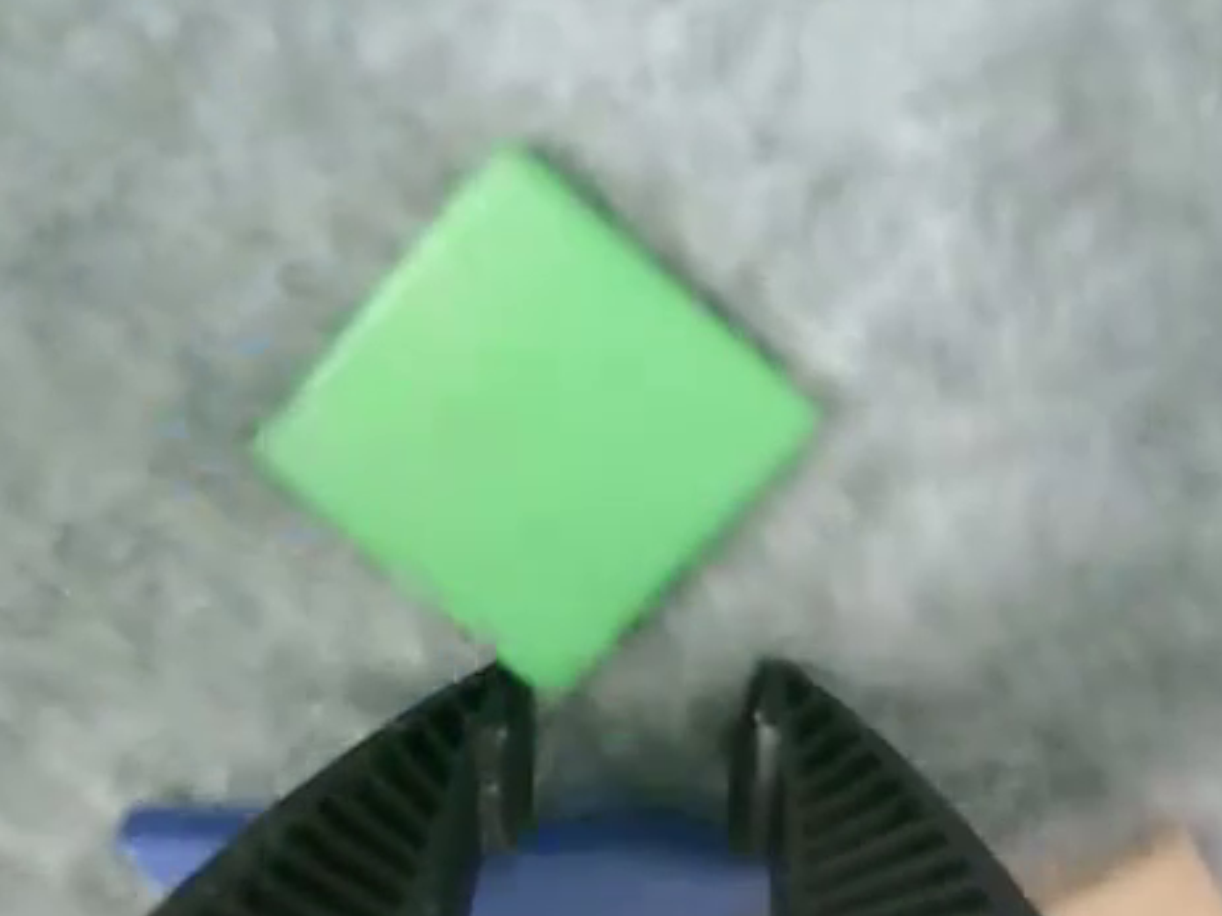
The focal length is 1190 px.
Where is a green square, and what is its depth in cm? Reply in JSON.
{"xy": [537, 413], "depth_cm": 9.7}
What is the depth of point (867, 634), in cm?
11.4
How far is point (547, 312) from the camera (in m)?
0.094
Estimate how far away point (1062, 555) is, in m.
0.113
